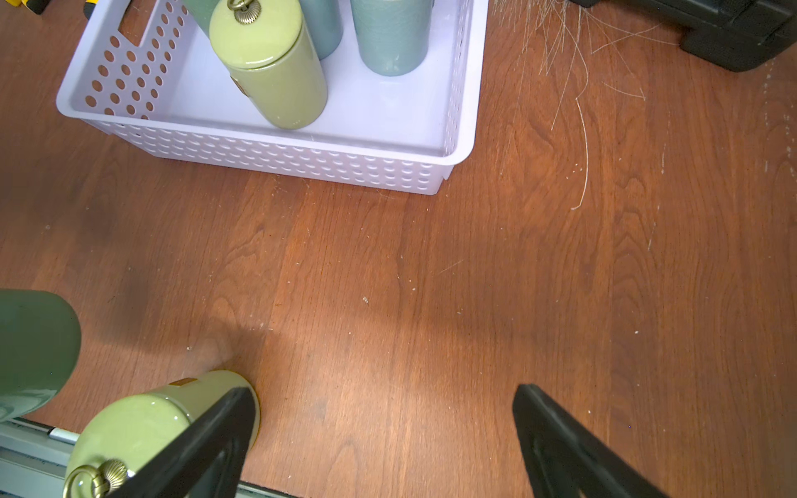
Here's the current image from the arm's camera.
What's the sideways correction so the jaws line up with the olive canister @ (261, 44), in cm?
9.9 left

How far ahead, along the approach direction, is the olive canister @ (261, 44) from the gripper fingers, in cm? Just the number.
19.5

